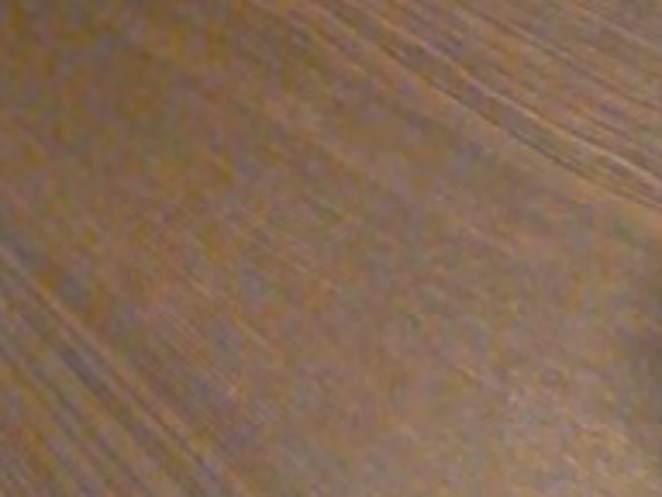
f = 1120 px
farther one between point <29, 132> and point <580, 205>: point <29, 132>
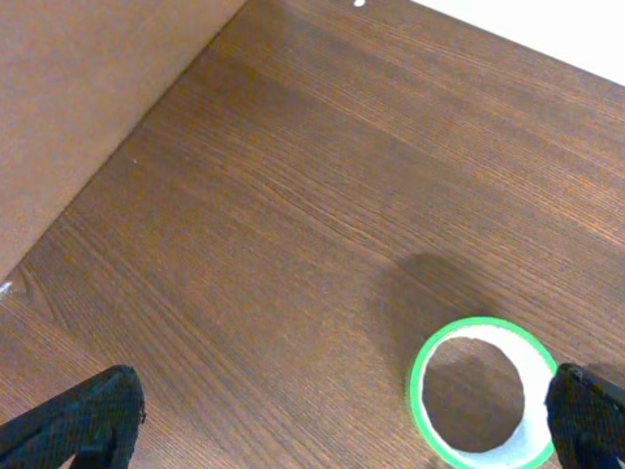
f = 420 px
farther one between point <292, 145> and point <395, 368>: point <292, 145>
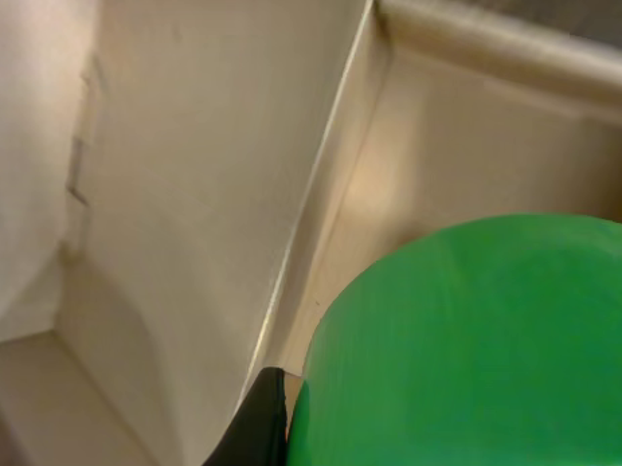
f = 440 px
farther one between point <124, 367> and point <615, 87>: point <124, 367>
